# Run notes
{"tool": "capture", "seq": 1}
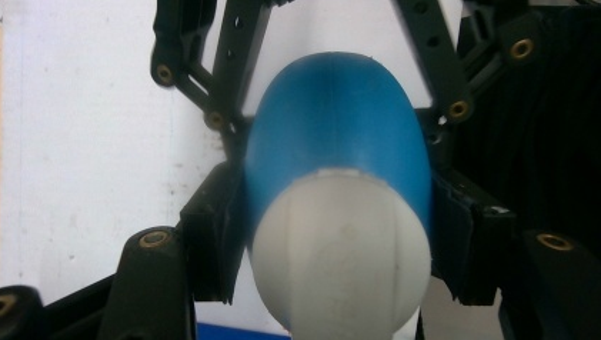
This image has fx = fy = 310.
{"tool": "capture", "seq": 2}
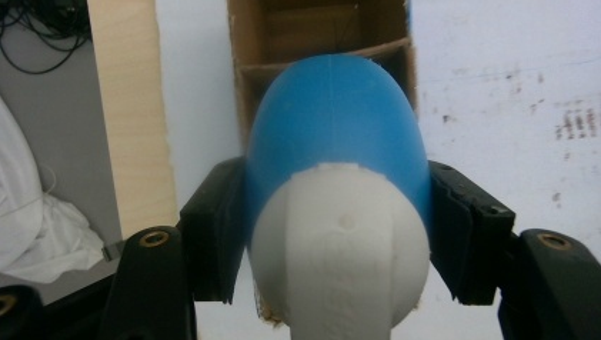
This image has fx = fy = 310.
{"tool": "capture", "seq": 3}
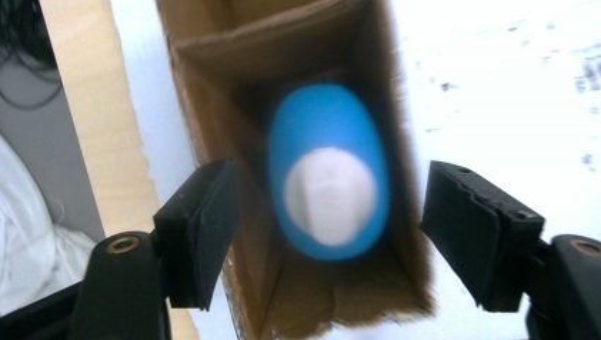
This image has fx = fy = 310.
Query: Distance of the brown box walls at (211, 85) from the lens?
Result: The depth of the brown box walls at (211, 85) is 178mm.
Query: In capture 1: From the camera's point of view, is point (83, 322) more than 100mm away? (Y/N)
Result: N
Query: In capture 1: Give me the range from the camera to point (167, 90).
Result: Relative to the camera, point (167, 90) sits at a depth of 345mm.
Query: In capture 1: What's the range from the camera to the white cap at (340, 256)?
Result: The white cap at (340, 256) has a depth from the camera of 59mm.
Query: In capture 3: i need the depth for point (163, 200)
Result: The camera sees point (163, 200) at a depth of 328mm.
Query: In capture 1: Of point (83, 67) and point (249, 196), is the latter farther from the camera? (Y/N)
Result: N
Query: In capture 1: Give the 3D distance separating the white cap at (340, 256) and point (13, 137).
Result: From the white cap at (340, 256) to point (13, 137) it is 458mm.
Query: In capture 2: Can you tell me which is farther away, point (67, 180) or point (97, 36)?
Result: Comparing point (67, 180) with point (97, 36), the object at greater depth is point (67, 180).
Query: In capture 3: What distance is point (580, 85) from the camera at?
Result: The camera depth at point (580, 85) is 278mm.
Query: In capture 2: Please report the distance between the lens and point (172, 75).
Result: The estimated depth of point (172, 75) from the camera is 347mm.
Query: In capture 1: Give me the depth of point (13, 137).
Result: In camera coordinates, point (13, 137) has a depth of 358mm.
